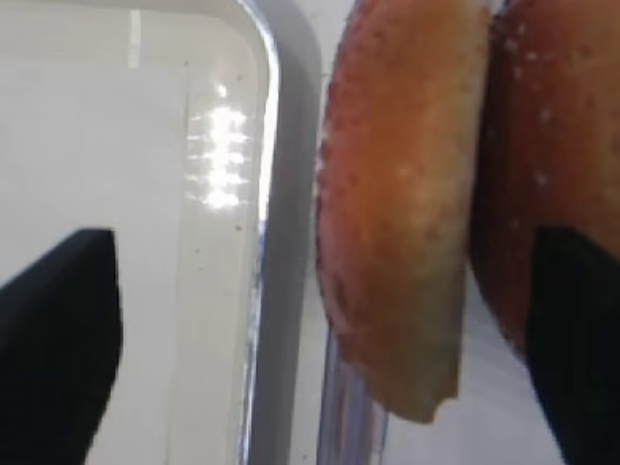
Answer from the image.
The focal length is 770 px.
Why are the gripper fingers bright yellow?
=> They aren't yellow; they're black.
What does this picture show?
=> It is a close-up of two browned, bread-like pieces beside a white tray, with dark gripper fingers at the left and right edges.
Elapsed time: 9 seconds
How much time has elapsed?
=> 9 seconds
Along the direction of approach, how far does the bun halves at column 614, row 127 lie ahead of the tips?
=> 0.008 meters
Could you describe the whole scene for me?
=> A shallow white tray with a shiny rim lies on the left, next to two orange-brown, bread-like pieces on a pale surface. A clear or silvery strip shows beneath one of the pieces. Dark, blurry gripper fingers reach in from both sides.
How far to the side of the end effector does the bun halves at column 614, row 127 lie?
=> 0.046 meters right
